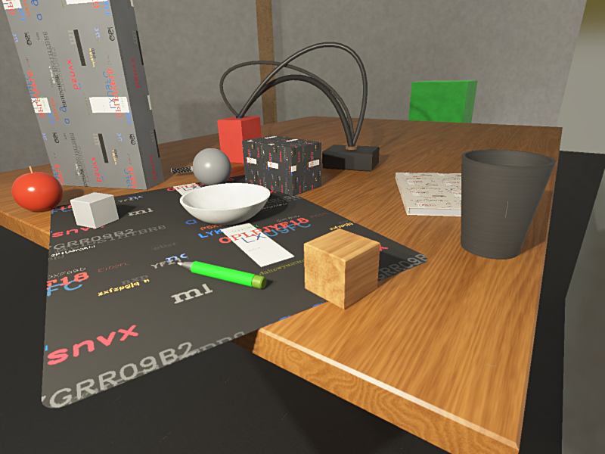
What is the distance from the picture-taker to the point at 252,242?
1.390 ft

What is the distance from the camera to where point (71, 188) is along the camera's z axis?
66.1 centimetres

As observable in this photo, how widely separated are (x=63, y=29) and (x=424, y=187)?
61.4 cm

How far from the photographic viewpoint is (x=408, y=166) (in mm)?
755

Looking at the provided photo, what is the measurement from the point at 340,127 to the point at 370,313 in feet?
3.713

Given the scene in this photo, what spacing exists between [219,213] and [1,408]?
104.1cm

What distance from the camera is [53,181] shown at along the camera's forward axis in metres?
0.534

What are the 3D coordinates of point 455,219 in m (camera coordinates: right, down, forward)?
(0.202, -0.010, 0.477)

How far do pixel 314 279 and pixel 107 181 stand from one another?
509mm

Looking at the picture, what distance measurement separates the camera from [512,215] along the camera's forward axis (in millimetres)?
346

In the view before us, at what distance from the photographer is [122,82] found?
571 millimetres

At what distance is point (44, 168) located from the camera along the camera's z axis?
0.818 m

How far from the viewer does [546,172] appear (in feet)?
1.081

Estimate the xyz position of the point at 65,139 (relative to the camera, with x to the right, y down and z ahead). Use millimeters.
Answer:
(-418, -154, 636)

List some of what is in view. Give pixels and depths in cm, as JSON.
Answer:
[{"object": "cup", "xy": [500, 199], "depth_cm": 34.2}, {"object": "bowl", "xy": [225, 200], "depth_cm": 53.3}, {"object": "marker", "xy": [226, 274], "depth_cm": 33.8}, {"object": "box", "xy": [283, 163], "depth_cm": 57.6}]

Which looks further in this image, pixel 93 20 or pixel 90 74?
pixel 90 74

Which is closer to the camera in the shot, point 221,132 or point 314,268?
point 314,268

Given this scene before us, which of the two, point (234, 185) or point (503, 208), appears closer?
point (503, 208)
